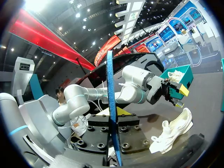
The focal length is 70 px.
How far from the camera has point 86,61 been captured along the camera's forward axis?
6329mm

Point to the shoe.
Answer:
(173,131)

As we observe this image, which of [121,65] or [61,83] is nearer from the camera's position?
[121,65]

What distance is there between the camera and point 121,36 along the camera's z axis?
656.9 centimetres

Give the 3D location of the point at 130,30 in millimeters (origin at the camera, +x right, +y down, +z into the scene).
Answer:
(1795, -5166, 6219)

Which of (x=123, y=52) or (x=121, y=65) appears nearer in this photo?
(x=121, y=65)

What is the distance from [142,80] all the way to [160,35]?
8.665 metres

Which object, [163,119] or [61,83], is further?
[61,83]

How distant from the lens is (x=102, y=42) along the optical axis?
6.514 meters

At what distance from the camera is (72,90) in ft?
1.258

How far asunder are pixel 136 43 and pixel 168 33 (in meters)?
3.747

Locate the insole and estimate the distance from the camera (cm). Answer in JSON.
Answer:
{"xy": [111, 105], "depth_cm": 8.9}

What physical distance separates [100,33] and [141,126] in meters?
6.975

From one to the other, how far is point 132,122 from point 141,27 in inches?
353.89

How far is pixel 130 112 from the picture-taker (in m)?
0.780

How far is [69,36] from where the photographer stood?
414.8cm

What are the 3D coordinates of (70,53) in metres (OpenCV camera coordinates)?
(-3.493, -2.234, 5.005)

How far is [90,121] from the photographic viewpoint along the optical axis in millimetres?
75

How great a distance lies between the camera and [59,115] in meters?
0.335
